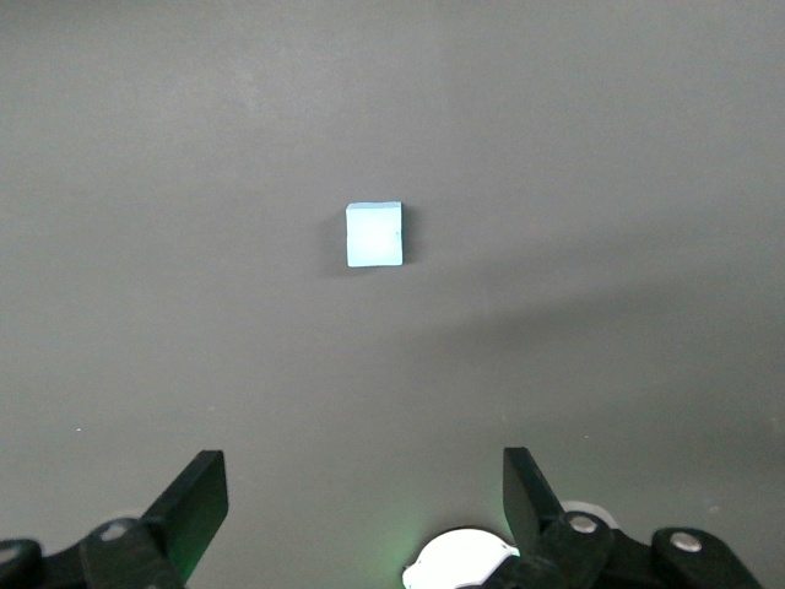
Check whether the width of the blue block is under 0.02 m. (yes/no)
No.

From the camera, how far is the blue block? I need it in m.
0.510

